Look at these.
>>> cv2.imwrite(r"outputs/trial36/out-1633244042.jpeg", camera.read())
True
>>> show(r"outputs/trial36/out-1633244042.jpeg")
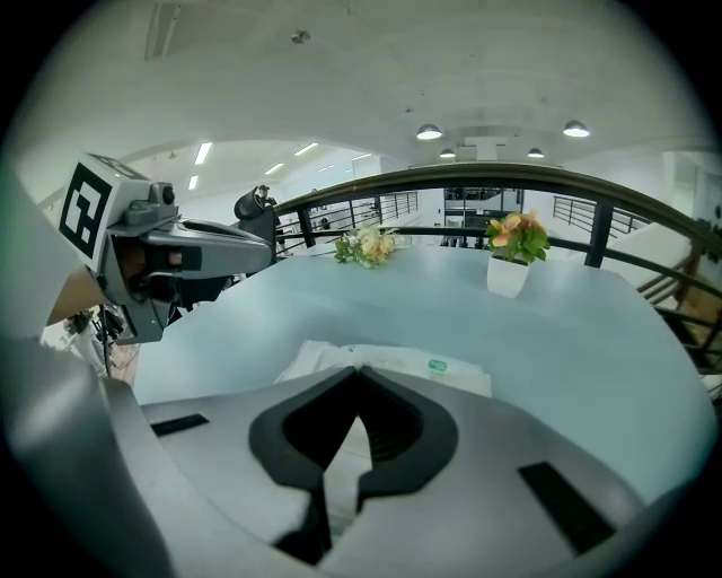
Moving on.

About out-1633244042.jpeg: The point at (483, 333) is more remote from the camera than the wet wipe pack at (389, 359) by 0.2 ft.
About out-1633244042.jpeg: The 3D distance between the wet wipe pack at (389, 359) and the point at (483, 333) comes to 0.5 ft.
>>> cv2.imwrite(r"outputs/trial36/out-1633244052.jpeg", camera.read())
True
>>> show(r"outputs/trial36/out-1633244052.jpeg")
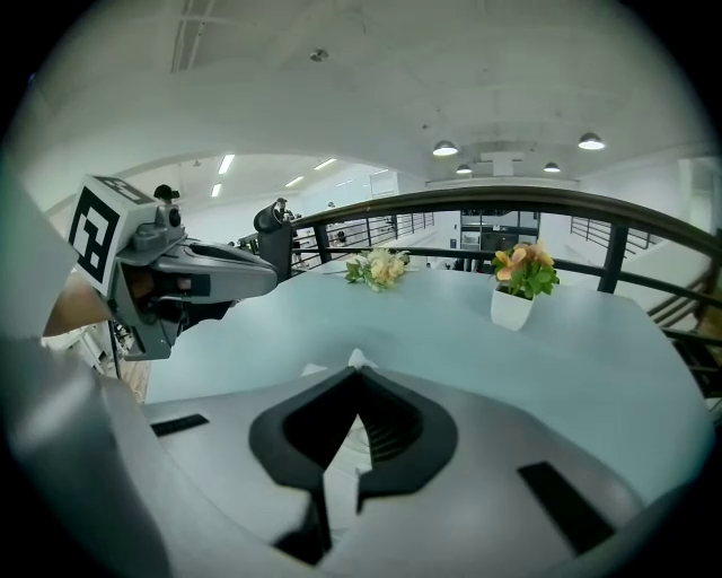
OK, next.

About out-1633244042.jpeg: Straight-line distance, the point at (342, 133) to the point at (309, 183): 9.2 ft.
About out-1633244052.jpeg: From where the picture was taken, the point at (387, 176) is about 15.7 ft away.
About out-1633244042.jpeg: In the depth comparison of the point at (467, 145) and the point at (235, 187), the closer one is the point at (467, 145).
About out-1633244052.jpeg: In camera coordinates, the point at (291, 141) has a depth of 7.0 ft.
